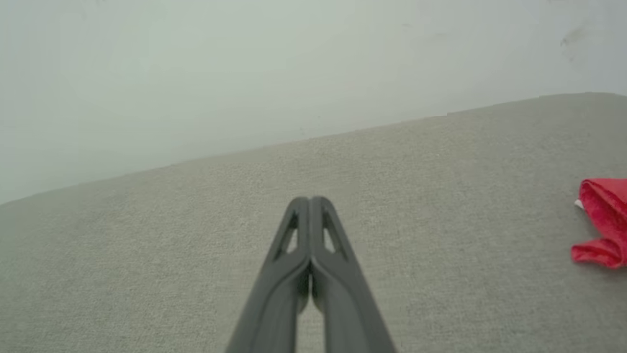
Report the depth value at pixel (388, 9). Answer: approximately 56.5 cm
How far does the camera sit from pixel (405, 295)? Answer: approximately 25.1 cm
Is pixel (207, 58) or is pixel (511, 115) the farther one from the camera? Answer: pixel (207, 58)
